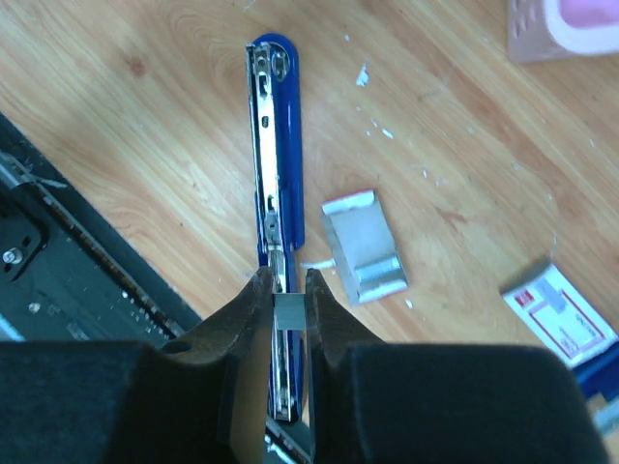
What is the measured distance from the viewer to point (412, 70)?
25.2cm

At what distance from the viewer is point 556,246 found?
25.5 cm

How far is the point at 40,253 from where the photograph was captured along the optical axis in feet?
1.107

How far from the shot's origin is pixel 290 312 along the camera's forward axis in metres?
0.143

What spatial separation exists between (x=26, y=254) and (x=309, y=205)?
26.0cm

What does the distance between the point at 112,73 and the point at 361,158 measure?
0.206 meters

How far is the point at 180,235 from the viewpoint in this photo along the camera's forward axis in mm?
309

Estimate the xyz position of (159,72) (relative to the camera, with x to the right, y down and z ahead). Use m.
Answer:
(-0.113, -0.121, 0.286)

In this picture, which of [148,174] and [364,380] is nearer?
[364,380]

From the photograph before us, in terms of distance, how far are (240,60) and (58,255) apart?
23.7cm

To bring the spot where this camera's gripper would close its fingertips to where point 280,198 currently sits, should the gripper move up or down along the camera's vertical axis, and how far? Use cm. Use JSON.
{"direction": "up", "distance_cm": 4.1}

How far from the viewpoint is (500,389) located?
31 millimetres

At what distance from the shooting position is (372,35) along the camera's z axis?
0.252 metres

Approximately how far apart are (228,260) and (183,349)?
0.773 ft

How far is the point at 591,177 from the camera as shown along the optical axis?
0.797ft

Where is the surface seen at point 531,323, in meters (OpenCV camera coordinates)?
(0.155, 0.065, 0.257)

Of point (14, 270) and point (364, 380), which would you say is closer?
point (364, 380)

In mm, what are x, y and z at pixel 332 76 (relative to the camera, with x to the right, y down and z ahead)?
(18, -107, 262)

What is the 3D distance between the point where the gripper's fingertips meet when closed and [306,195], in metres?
0.141

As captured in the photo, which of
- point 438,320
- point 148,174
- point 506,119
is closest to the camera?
point 506,119

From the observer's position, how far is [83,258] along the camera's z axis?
333 mm

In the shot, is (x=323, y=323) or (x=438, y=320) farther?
(x=438, y=320)

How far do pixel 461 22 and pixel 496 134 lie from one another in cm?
7.6

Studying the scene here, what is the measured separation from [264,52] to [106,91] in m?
0.139

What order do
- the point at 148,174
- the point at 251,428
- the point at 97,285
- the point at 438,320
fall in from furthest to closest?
the point at 97,285, the point at 148,174, the point at 438,320, the point at 251,428

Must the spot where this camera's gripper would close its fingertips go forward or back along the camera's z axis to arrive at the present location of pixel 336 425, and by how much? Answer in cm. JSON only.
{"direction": "back", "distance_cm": 9.9}

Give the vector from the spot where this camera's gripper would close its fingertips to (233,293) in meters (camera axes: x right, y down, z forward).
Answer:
(-0.054, 0.033, 0.160)
